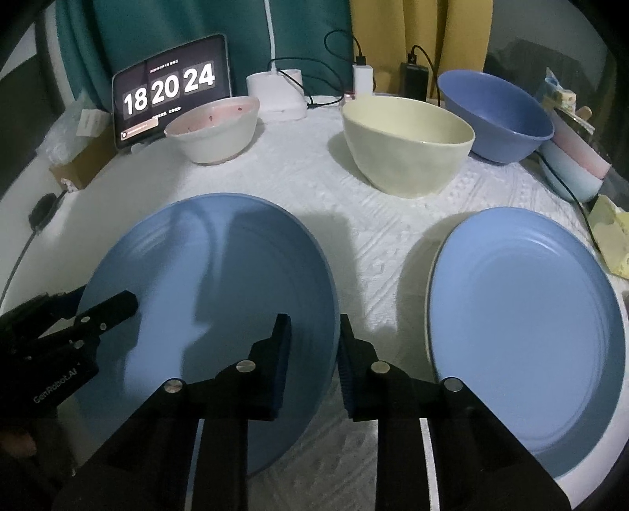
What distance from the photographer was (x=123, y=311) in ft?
0.42

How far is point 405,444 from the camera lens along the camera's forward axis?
0.145ft

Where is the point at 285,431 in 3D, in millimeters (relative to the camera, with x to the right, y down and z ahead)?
(-11, 78, 87)

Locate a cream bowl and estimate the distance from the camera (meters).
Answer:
[409, 157], 0.152 meters

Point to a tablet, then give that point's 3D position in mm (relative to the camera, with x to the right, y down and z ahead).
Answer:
(168, 94), at (-256, -292, 304)

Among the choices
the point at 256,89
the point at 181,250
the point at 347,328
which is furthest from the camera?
the point at 256,89

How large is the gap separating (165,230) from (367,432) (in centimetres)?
19.8

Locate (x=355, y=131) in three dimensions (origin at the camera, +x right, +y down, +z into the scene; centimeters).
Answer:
(3.3, -9.6, 16.5)

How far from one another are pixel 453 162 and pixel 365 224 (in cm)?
8.8

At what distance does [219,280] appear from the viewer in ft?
0.52

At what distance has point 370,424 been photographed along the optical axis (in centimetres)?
9.9

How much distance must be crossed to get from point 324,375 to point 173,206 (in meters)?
0.17

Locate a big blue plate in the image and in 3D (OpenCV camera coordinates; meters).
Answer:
(204, 275), at (-0.076, 0.013, 0.160)

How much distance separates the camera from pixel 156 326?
13.8 centimetres

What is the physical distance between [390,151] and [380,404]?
0.16 metres

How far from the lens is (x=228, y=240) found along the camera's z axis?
16.9cm

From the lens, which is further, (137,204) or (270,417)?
(137,204)

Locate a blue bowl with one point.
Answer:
(499, 118)

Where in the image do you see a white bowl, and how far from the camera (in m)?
[216,133], 0.211 m

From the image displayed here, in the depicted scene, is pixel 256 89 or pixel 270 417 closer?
pixel 270 417

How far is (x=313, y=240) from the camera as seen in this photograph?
134 mm

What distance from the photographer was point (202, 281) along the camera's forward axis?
158 millimetres
